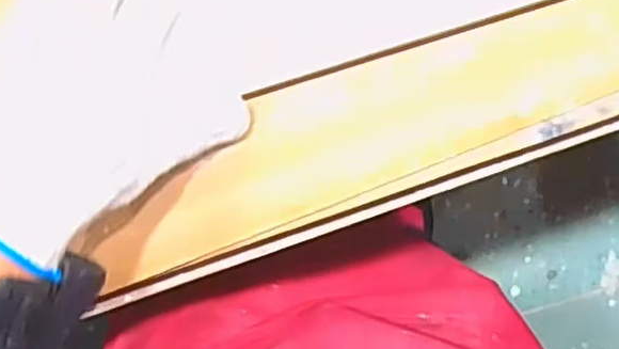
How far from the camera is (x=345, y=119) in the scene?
0.371 metres

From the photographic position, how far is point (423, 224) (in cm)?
110.9

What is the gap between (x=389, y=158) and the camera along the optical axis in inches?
14.76

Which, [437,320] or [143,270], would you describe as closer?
[143,270]

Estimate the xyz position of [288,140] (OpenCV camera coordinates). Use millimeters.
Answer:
(-12, -18, 367)

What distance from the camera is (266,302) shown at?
515mm

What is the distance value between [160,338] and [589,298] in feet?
2.816

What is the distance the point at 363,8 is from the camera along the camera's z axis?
0.371 m

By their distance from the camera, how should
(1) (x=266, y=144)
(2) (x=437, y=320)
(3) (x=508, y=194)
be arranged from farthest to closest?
(3) (x=508, y=194), (2) (x=437, y=320), (1) (x=266, y=144)

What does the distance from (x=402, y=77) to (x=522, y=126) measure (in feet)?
0.221

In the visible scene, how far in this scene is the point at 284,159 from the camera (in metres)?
0.367

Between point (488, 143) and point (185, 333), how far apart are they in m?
0.249

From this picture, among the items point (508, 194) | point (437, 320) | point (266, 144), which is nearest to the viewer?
point (266, 144)

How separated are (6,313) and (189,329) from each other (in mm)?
219

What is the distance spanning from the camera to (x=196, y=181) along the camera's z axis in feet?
1.211

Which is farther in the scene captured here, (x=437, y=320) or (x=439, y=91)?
(x=437, y=320)

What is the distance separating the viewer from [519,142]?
1.231 ft

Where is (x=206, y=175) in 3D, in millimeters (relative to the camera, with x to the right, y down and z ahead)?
(-56, 0, 369)

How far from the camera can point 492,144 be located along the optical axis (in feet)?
1.231

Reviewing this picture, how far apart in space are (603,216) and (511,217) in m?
0.145

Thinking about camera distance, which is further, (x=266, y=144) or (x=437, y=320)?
(x=437, y=320)

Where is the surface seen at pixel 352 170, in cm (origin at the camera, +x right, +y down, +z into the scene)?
(2.2, -0.3, 37.2)

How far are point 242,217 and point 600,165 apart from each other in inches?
36.57
